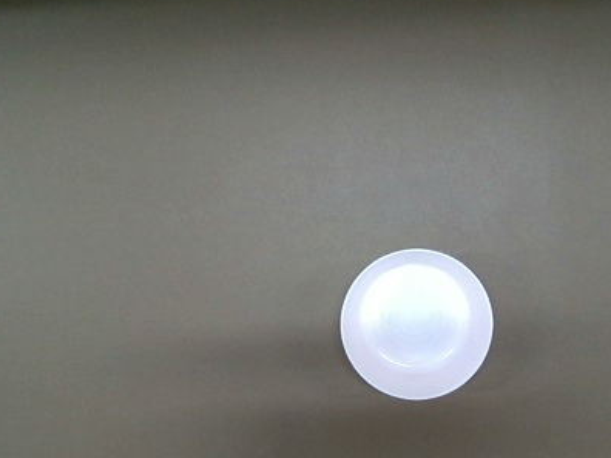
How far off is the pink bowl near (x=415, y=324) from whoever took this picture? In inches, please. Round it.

20

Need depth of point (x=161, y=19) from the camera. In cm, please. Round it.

56

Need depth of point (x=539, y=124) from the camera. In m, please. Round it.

0.50

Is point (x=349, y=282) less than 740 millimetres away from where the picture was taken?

yes

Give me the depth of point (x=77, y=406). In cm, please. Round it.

56

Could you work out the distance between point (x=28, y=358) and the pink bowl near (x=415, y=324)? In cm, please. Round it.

36

